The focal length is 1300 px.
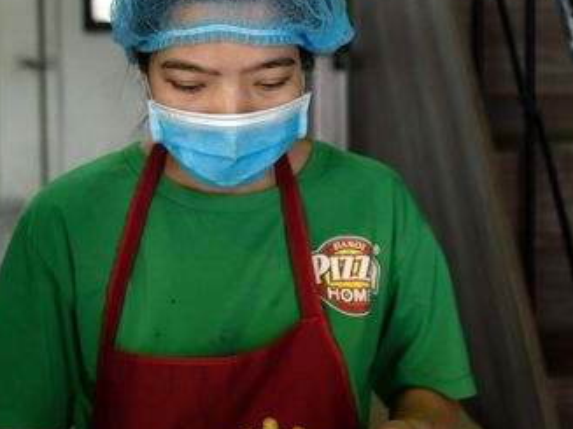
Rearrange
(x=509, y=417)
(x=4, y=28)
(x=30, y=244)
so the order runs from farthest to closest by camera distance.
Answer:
(x=4, y=28) > (x=509, y=417) > (x=30, y=244)

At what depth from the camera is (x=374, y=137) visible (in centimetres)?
369

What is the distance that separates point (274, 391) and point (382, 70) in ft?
6.72

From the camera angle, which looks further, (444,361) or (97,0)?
(97,0)

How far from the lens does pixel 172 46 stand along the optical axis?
164 centimetres

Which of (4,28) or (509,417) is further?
(4,28)

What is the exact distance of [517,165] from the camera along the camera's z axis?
298 cm

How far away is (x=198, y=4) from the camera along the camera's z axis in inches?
64.0

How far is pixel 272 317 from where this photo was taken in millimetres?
1678

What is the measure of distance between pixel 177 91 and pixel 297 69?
0.54 ft

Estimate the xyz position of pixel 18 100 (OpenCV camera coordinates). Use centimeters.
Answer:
(-98, -42, 469)

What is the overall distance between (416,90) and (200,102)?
173 centimetres

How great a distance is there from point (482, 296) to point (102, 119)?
2.28 metres

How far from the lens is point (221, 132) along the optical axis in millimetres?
1602

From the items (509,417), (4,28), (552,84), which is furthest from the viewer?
(4,28)

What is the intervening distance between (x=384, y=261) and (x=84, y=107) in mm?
3177

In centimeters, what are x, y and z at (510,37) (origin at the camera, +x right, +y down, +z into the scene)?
(48, -38, 283)

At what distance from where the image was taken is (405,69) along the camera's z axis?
11.0 feet

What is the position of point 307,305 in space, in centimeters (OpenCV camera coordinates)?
(3, 12, 165)

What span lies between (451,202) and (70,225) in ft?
5.03

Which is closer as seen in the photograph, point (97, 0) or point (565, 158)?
point (565, 158)

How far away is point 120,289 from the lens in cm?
162

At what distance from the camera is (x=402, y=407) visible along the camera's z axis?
1.74 metres
